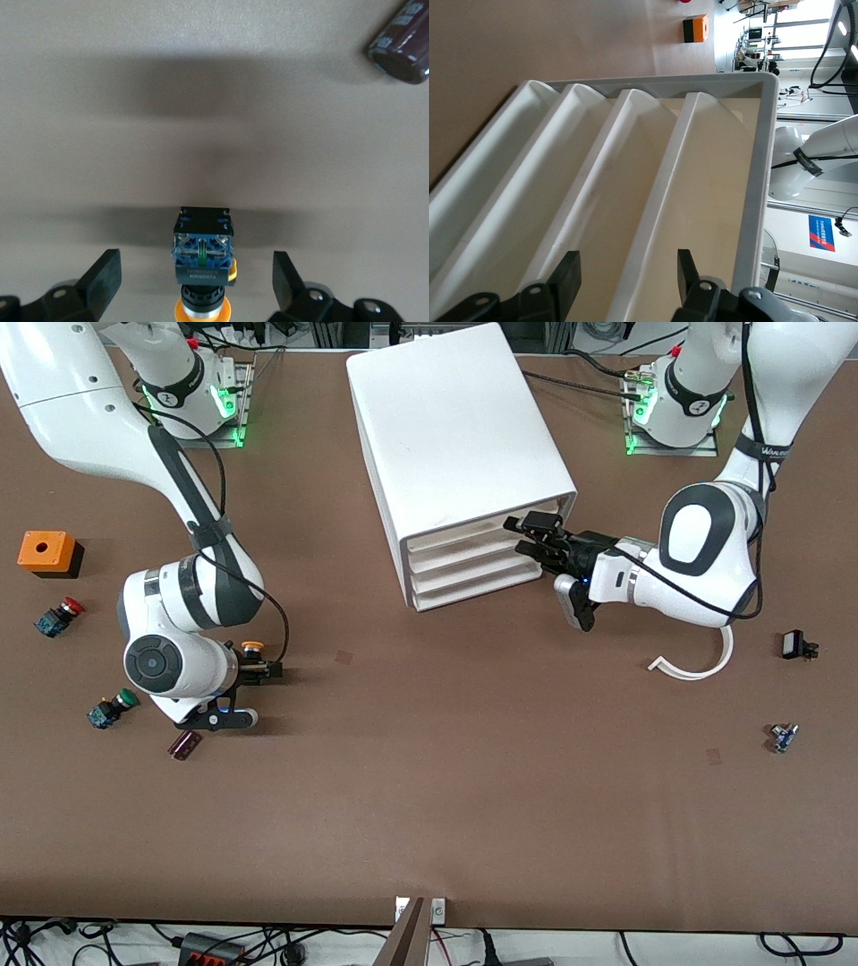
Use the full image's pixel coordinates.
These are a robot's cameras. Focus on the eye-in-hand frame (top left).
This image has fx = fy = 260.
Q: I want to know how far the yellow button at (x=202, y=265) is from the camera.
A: about 15.4 cm
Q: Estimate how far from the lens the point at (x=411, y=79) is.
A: about 12.2 cm
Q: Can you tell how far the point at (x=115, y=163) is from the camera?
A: about 15.8 cm
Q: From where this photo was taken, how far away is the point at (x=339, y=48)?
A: about 13.3 cm
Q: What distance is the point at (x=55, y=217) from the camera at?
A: about 17.3 cm
